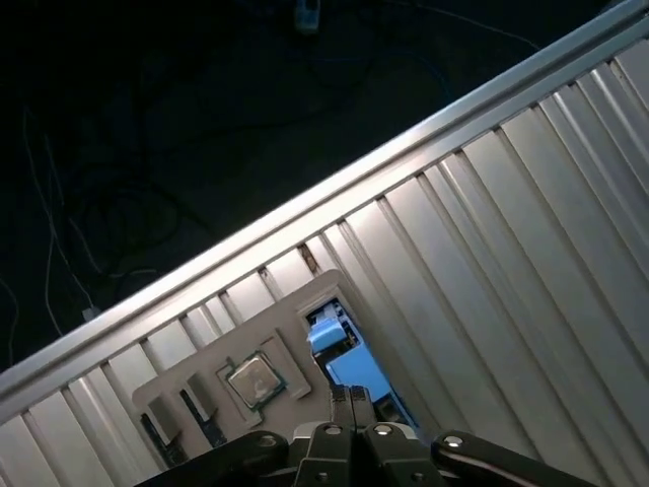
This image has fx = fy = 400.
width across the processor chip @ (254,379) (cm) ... 3.5
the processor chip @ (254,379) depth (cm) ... 32.2
